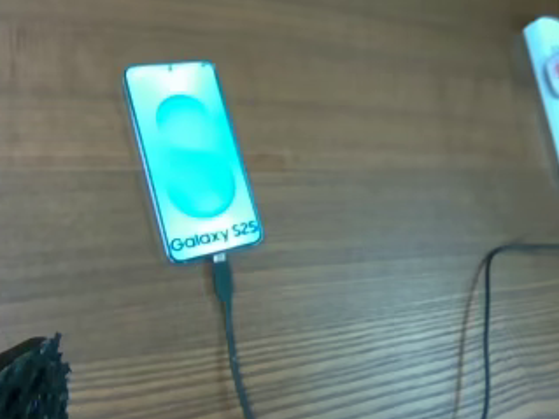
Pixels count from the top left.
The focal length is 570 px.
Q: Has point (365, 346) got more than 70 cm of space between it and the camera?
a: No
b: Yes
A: a: No
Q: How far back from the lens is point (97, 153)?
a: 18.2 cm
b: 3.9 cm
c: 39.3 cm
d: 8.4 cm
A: c: 39.3 cm
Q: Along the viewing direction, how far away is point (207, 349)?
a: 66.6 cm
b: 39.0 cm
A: b: 39.0 cm
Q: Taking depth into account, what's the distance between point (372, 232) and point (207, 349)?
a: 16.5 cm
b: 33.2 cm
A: a: 16.5 cm
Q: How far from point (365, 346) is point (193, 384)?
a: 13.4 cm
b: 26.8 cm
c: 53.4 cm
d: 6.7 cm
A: a: 13.4 cm
